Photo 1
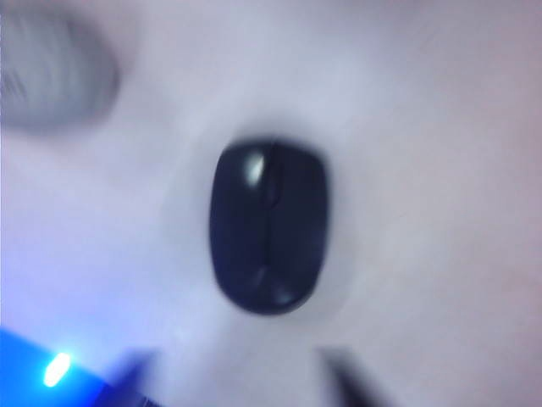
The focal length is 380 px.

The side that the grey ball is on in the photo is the left.
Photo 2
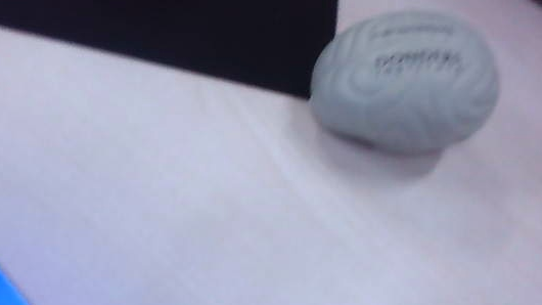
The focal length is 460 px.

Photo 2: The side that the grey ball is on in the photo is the right.
